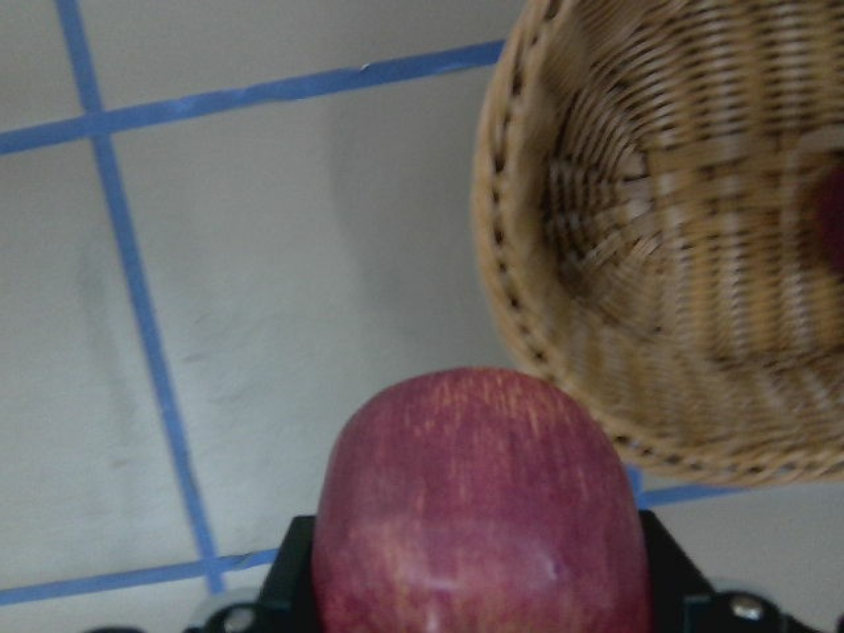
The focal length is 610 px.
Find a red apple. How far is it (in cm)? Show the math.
Location: (476, 513)
Opposite edges: (321, 501), (632, 501)
Span in the image = 632 − 321 = 311 px
Physical span ≈ 6.9 cm
Distance = focal length × physical span / span in the image = 610 × 6.9 / 311 = 13.5 cm
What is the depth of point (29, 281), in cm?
30.0
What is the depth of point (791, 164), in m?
0.288
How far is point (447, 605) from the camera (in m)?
0.119
